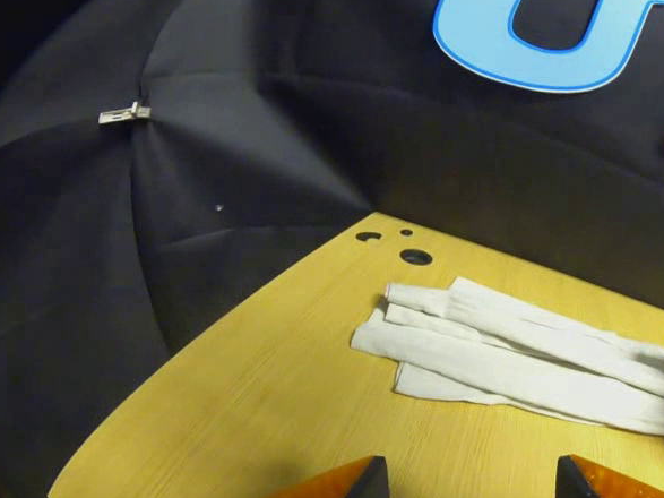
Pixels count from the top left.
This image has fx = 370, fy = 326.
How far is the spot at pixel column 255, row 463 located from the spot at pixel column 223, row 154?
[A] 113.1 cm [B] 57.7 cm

[B]

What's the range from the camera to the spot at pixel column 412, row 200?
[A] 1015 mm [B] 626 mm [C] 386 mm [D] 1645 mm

[B]

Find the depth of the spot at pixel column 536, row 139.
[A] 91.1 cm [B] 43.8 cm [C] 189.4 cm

[B]

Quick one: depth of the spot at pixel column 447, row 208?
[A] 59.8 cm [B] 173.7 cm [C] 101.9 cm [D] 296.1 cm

[A]

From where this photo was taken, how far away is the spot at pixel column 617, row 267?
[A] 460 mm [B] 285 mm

[A]

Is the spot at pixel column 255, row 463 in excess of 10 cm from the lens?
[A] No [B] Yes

[B]

